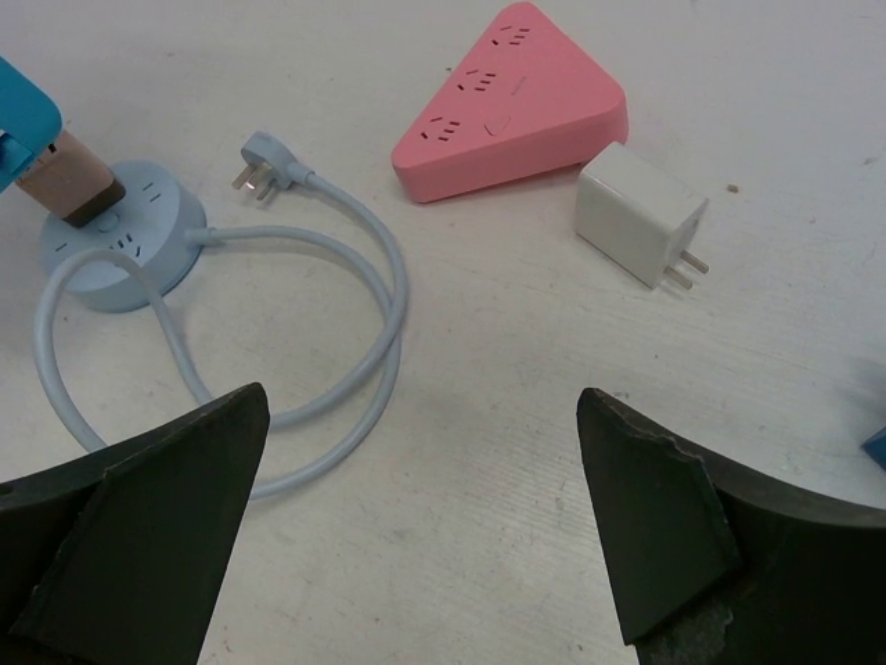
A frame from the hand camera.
camera frame is x right, y up, z backward. where is the white adapter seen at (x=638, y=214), in inches?
(3.6, 2.3, -9.9)

Please report the offset of the blue plug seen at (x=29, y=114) from the fingertips as a signed x, y, z triple in inches along the camera axes x right, y up, z backward.
(-7.4, 4.8, -4.0)

How far is the pink triangular power strip from the closed-fingertip point along each camera axis (x right, y up, z backward)? Report x, y, z in inches, measured from the fingertips.
(2.1, 5.8, -6.1)

